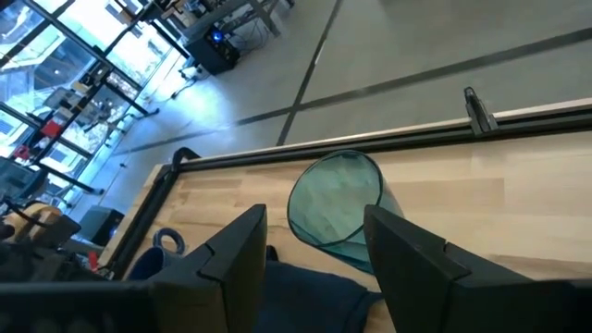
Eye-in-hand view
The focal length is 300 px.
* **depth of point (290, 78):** 2.63 metres
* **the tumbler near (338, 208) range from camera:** 0.30 metres
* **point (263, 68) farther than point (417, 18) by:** 1.01 metres
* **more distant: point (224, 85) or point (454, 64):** point (224, 85)
